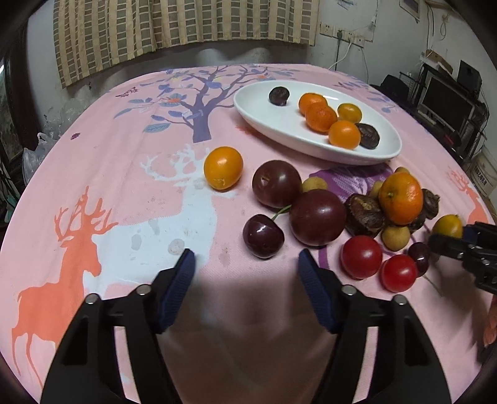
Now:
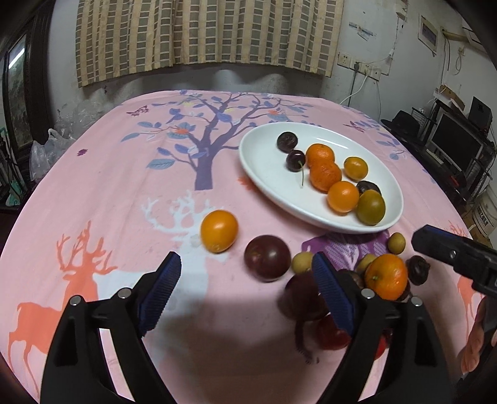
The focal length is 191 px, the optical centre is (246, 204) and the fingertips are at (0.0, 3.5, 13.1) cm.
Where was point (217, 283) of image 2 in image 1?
[227, 219]
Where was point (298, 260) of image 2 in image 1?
[308, 183]
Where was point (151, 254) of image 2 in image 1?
[153, 203]
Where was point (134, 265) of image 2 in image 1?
[135, 217]
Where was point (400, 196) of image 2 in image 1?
[397, 137]
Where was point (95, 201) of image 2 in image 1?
[92, 169]
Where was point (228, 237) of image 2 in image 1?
[233, 171]
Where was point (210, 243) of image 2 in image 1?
[215, 177]
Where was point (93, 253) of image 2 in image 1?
[92, 214]
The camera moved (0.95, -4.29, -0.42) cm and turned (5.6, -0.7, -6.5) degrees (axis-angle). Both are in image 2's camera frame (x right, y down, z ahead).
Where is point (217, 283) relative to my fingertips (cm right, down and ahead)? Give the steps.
Same point in image 1: (227, 219)
Lens distortion: too large to triangulate
Depth ≈ 15.3 cm
Right of the camera ≈ -2.4 cm
Down from the camera ≈ 6.7 cm
From the fingertips = (right, down, depth) - fingertips = (-2.4, 6.7, 15.3) - (0.0, 3.5, 13.1) = (-2.4, 3.2, 2.2) cm
Would the fingertips close on that exact spot? no
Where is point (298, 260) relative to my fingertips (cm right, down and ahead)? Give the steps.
Same point in image 1: (308, 183)
Lens distortion: small
Without the rotation = (308, 183) rotated by (-5.6, 0.7, 6.5) degrees = (311, 209)
Disparity in y = 209 - 260 = -51 px
Pixels from centre = 209 - 204 = 5 px
Depth = (focal length · move down - pixels from centre · move ahead) / disparity = (191 · (-4.29) - 5 · (-0.42)) / (-51) = (-819.39 - (-2.1)) / (-51) = -817.29 / (-51) = 16.0 cm
Right of the camera ≈ 4.6 cm
Down from the camera ≈ 5.0 cm
From the fingertips = (right, down, depth) - fingertips = (4.6, 5.0, 16.0) - (0.0, 3.5, 13.1) = (4.6, 1.5, 2.9) cm
Would the fingertips close on that exact spot? no
